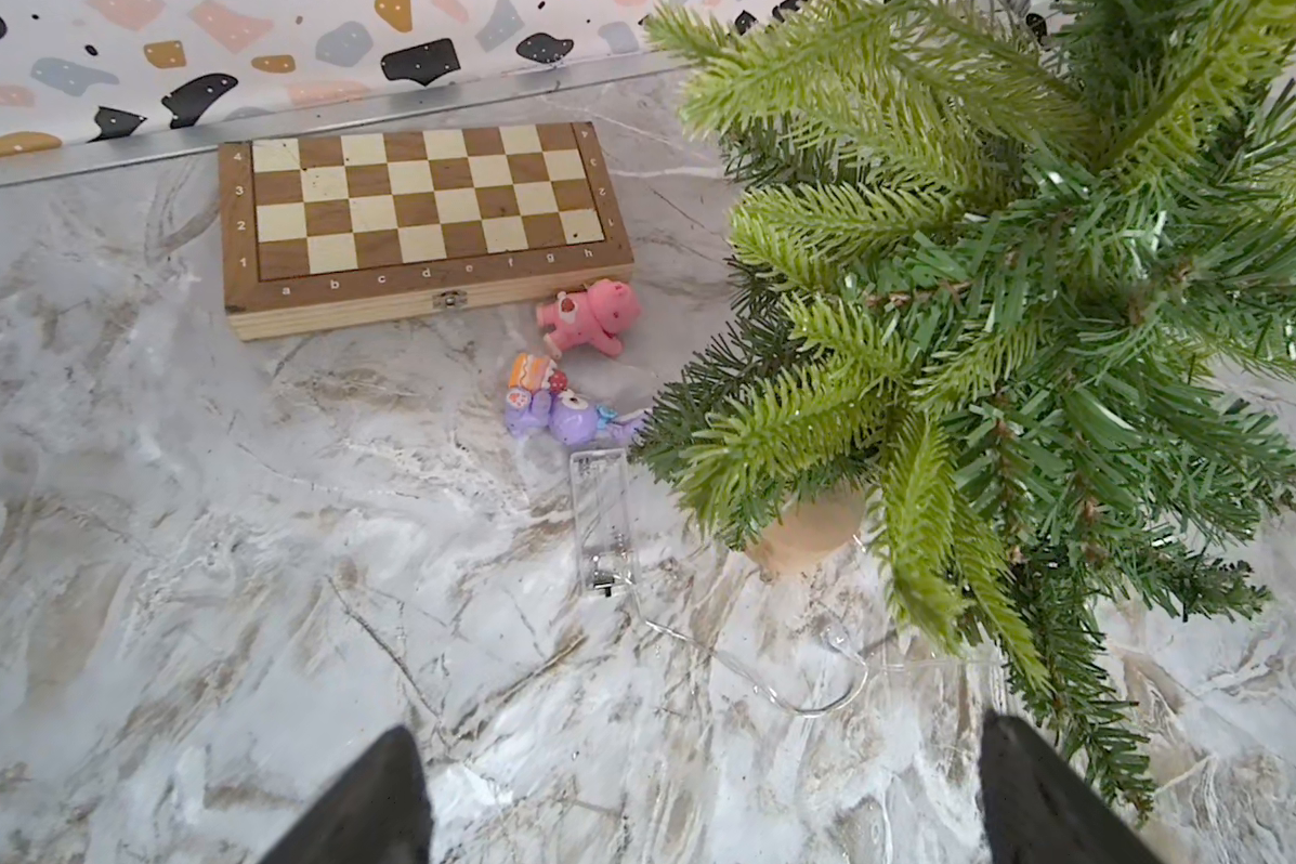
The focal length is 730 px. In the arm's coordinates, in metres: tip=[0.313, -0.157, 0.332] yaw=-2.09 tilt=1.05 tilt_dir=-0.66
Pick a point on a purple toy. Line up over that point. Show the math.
Purple toy: at (561, 411)
Spot straight below the gripper: (553, 823)
Offset right in the picture ≈ -0.019 m
Offset up in the picture ≈ 0.192 m
Picture right, in the arm's axes = (cos(yaw), sin(yaw)) = (cos(-2.09), sin(-2.09)) = (-0.496, -0.868)
Picture up, in the arm's axes = (-sin(yaw), cos(yaw)) = (0.868, -0.496)
Move = offset right × picture right + offset up × picture up = -0.019 × (-0.496, -0.868) + 0.192 × (0.868, -0.496) = (0.176, -0.079) m
Goal = tip + move = (0.313, -0.157) + (0.176, -0.079) = (0.489, -0.236) m
Length of the move = √(0.176² + (-0.079)²) = 0.193 m
Already lined up (within 0.02 m)? 0.193 ≥ 0.02, so no
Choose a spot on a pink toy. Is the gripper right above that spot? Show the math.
Pink toy: at (587, 314)
Spot straight below the gripper: (553, 823)
Offset right in the picture ≈ -0.010 m (measured in the arm's xy plane; from this camera angle, the point appears right of the landing spot)
Offset up in the picture ≈ 0.259 m
Picture right, in the arm's axes = (cos(yaw), sin(yaw)) = (cos(-2.09), sin(-2.09)) = (-0.496, -0.868)
Picture up, in the arm's axes = (-sin(yaw), cos(yaw)) = (0.868, -0.496)
Move = offset right × picture right + offset up × picture up = -0.010 × (-0.496, -0.868) + 0.259 × (0.868, -0.496) = (0.230, -0.120) m
Goal = tip + move = (0.313, -0.157) + (0.230, -0.120) = (0.543, -0.277) m
Length of the move = √(0.230² + (-0.120)²) = 0.259 m
Lined up (within 0.02 m)? 0.259 ≥ 0.02, so no
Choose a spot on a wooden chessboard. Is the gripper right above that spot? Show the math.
Wooden chessboard: at (424, 222)
Spot straight below the gripper: (553, 823)
Offset right in the picture ≈ -0.117 m
Offset up in the picture ≈ 0.302 m
Picture right, in the arm's axes = (cos(yaw), sin(yaw)) = (cos(-2.09), sin(-2.09)) = (-0.496, -0.868)
Picture up, in the arm's axes = (-sin(yaw), cos(yaw)) = (0.868, -0.496)
Move = offset right × picture right + offset up × picture up = -0.117 × (-0.496, -0.868) + 0.302 × (0.868, -0.496) = (0.320, -0.048) m
Goal = tip + move = (0.313, -0.157) + (0.320, -0.048) = (0.633, -0.205) m
Length of the move = √(0.320² + (-0.048)²) = 0.324 m
Lined up (within 0.02 m)? 0.324 ≥ 0.02, so no
